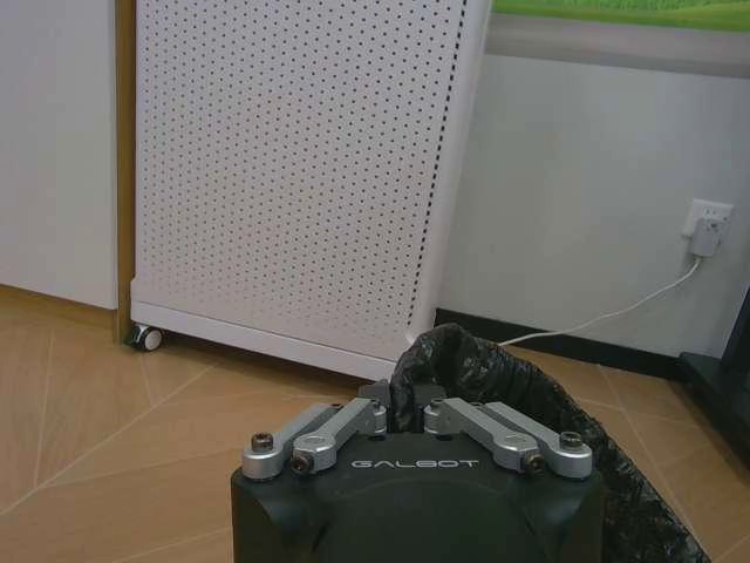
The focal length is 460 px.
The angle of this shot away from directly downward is 74 degrees.
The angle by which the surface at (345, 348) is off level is 88 degrees.
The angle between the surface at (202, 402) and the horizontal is 0 degrees.
